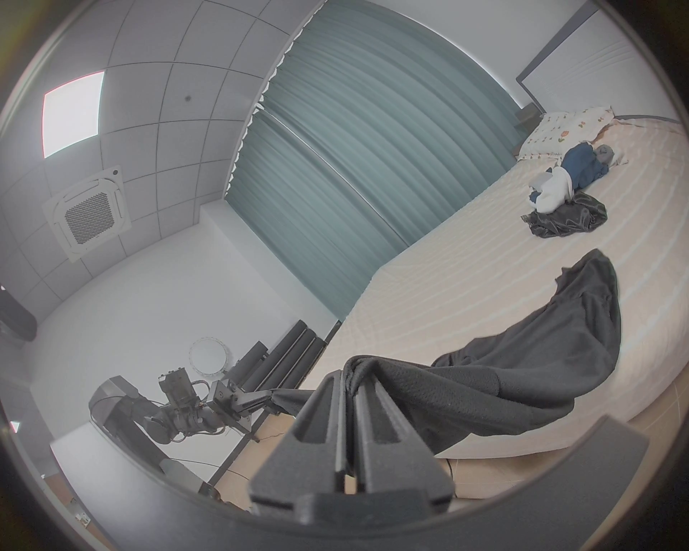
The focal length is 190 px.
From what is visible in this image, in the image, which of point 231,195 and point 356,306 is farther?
point 231,195

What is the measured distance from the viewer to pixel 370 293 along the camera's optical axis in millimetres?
1392

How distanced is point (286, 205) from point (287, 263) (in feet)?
3.067

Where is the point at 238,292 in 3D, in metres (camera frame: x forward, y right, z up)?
(2.541, -1.582, -0.254)

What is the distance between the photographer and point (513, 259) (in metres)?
0.442

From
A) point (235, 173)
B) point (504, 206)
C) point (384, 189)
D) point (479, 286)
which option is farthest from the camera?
point (235, 173)

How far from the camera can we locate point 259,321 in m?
2.529

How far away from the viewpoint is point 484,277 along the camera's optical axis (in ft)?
1.667

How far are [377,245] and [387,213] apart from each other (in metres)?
0.386

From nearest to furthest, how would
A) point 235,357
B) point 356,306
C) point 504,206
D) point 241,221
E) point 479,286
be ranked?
1. point 479,286
2. point 504,206
3. point 356,306
4. point 235,357
5. point 241,221

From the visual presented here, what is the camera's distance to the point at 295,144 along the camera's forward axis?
5.950 ft

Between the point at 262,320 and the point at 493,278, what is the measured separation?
2.739 m

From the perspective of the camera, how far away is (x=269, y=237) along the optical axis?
107.63 inches

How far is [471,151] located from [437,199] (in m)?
0.534

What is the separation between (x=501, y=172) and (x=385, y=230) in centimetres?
126.2

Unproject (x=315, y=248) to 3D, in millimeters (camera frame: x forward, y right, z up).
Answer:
(2466, -386, 369)

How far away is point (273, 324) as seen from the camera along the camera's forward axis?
2.618 meters

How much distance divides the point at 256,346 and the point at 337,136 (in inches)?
99.55

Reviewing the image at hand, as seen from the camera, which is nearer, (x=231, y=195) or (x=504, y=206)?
(x=504, y=206)

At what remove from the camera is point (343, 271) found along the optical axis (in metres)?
2.471

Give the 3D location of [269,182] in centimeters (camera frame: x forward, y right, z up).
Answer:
(222.1, -99.3, 125.3)

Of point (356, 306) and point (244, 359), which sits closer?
point (356, 306)

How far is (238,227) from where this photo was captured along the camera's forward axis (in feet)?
8.760
